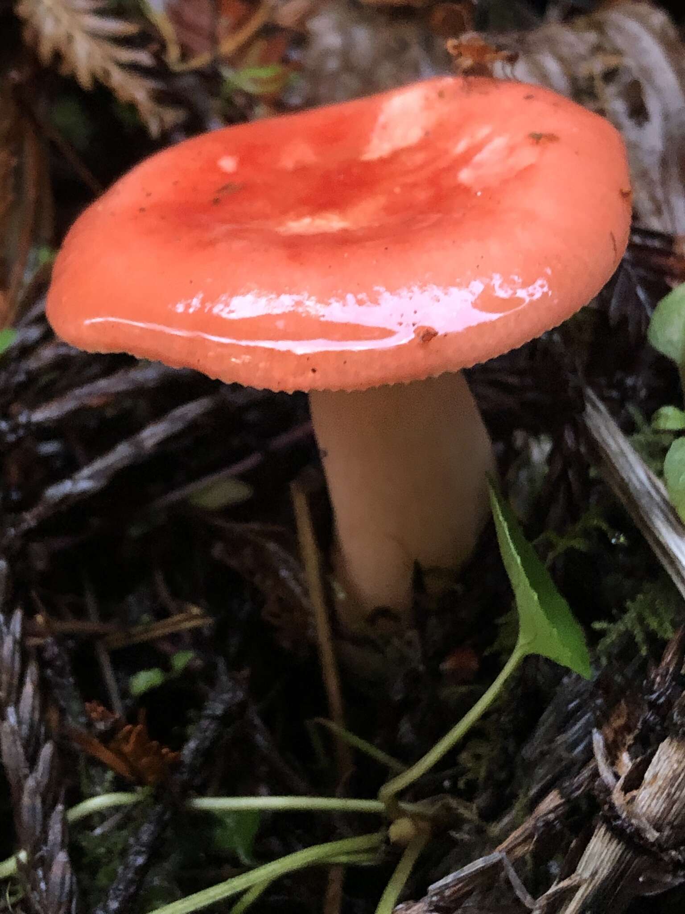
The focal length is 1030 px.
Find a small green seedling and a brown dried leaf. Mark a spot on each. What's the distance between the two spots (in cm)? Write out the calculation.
Small green seedling: pixel (534, 637), depth ≈ 9.6 cm
Brown dried leaf: pixel (127, 749), depth ≈ 10.8 cm
Offset in the image plane ≈ 4.3 cm
Depth offset = 10.8 - 9.6 = 1.2 cm
Distance = √(offset in the image plane² + depth offset²) = √(4.3² + 1.2²) = 4.5 cm
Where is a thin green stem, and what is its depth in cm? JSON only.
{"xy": [286, 805], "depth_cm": 10.8}
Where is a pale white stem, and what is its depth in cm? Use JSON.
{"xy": [401, 484], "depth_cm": 12.5}
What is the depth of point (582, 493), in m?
0.121
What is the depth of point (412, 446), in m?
0.122
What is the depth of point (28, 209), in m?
0.163
